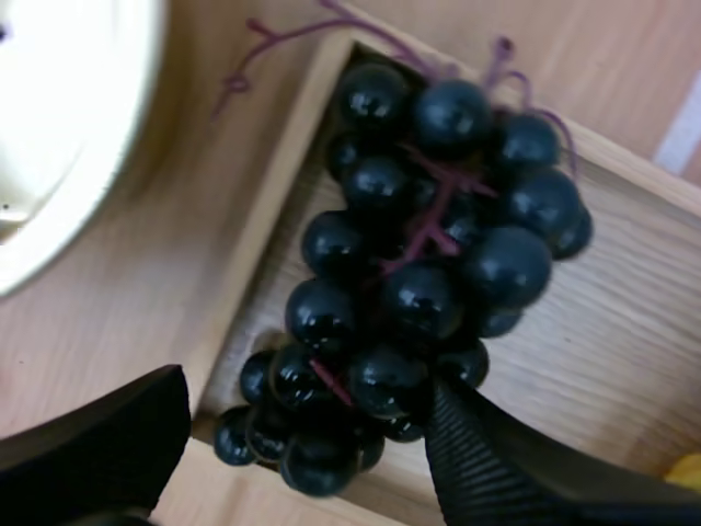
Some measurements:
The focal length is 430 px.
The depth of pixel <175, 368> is 11 centimeters.
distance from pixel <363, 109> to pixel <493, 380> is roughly 12 centimeters
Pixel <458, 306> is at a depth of 11 centimeters.
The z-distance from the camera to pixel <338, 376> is 12 centimeters.
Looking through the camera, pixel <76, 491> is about 7 centimeters away.
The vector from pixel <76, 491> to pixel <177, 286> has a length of 11 centimeters.
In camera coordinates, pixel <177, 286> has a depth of 17 centimeters.
